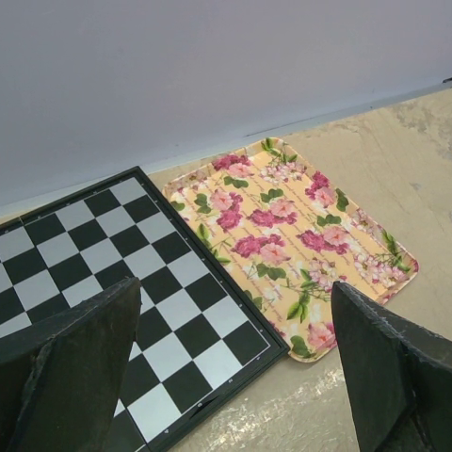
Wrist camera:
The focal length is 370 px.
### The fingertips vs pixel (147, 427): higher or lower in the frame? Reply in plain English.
In the frame, the fingertips appear higher than pixel (147, 427).

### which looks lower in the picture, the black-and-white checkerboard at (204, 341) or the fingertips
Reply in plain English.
In the picture, the black-and-white checkerboard at (204, 341) appears lower than the fingertips.

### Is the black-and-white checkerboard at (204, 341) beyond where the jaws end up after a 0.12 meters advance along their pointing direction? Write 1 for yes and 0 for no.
0

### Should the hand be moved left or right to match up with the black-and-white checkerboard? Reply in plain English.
left

